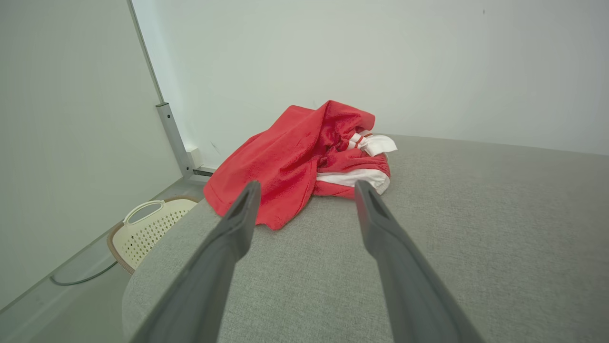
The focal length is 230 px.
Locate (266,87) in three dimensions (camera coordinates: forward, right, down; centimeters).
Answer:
(74.6, -12.4, -30.8)

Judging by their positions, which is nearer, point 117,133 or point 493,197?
point 493,197

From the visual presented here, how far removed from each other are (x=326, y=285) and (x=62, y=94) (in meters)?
0.799

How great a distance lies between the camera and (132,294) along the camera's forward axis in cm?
25.5

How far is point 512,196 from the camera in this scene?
28.6 centimetres

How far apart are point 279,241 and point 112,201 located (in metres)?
0.721

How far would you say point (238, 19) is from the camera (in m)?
0.674

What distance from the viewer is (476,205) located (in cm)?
27.9

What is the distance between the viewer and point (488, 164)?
1.167ft

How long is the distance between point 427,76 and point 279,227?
1.848 feet

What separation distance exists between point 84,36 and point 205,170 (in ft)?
1.859

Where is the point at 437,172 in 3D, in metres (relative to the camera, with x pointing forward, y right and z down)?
(0.345, 0.200, -0.014)

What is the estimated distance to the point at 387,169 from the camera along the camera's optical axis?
309 mm

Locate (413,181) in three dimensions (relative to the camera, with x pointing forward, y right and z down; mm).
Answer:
(332, 157, 0)

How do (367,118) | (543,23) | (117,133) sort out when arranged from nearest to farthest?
(367,118)
(543,23)
(117,133)

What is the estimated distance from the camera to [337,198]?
31.7 cm

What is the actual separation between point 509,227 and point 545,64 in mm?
504

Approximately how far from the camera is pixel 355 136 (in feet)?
1.080

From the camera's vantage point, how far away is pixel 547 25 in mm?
452

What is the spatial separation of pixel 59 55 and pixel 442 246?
0.910 metres

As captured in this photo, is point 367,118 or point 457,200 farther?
point 367,118

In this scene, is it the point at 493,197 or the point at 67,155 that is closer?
the point at 493,197

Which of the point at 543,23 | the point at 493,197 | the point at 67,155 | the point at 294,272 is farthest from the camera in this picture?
the point at 67,155
